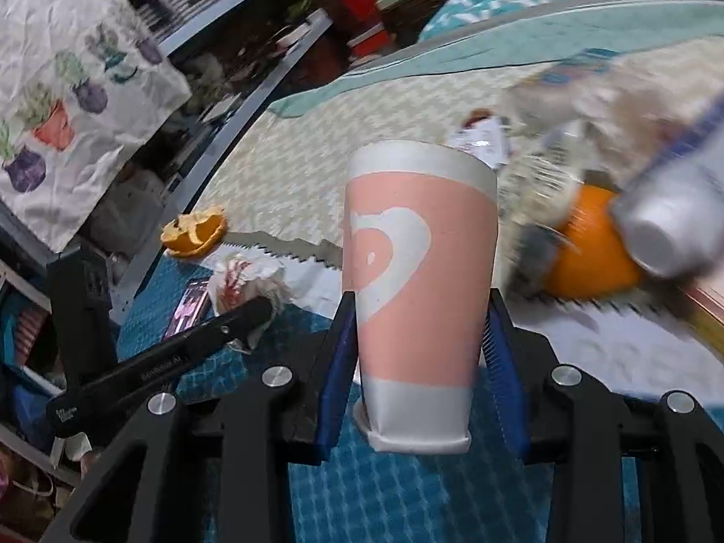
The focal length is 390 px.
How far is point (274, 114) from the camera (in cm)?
70.3
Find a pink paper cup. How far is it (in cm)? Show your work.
Pixel: (421, 206)
Endpoints: (355, 293), (487, 301)
Apparent size = sqrt((487 - 355)**2 + (301 - 293)**2) = 132 px
True size ~ 3.7 cm
Distance = focal length * true size / apparent size = 390 * 3.7 / 132 = 10.9 cm
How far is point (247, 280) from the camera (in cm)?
24.2
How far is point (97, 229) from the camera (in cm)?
68.9
